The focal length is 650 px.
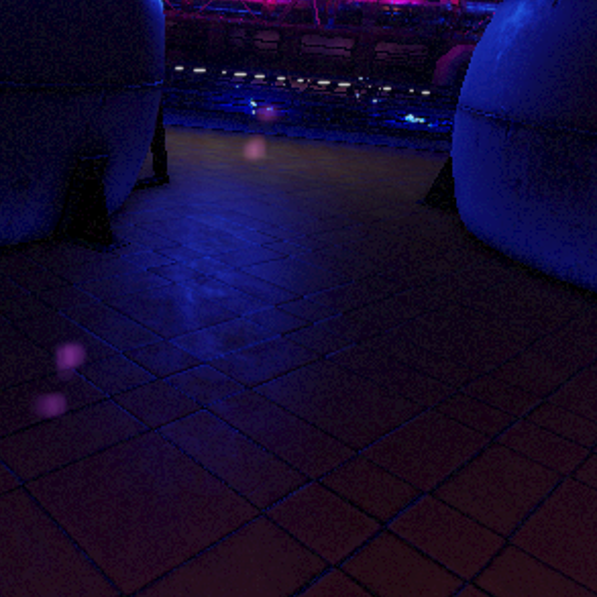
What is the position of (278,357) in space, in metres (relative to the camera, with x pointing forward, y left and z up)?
(5.17, 0.20, -0.44)

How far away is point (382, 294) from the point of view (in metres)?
6.91

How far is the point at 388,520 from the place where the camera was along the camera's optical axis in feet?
12.0

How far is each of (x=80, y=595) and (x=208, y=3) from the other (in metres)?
40.6

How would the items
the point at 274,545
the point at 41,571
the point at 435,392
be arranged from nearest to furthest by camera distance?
the point at 41,571 < the point at 274,545 < the point at 435,392

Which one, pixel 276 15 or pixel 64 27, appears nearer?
pixel 64 27

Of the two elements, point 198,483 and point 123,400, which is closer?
point 198,483

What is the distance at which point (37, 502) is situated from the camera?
10.5 ft

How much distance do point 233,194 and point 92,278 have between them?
450 centimetres

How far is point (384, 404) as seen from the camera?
4.80 m

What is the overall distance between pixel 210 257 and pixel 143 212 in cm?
183

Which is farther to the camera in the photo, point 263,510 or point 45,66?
point 45,66

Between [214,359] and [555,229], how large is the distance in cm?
483

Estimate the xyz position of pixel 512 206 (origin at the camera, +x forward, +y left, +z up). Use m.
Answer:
(8.52, -2.51, 1.16)

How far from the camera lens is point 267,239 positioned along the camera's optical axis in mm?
8137

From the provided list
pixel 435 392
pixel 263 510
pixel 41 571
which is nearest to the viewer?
pixel 41 571

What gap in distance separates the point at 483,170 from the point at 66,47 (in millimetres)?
5517

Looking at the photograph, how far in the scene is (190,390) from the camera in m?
4.47

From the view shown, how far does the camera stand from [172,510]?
132 inches

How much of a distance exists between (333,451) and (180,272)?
3.05 m

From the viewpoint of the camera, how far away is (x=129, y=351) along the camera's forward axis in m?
4.81

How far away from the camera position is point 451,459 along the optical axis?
4.32 m

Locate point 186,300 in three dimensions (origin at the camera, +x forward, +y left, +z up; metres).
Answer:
(5.91, 1.05, -0.01)
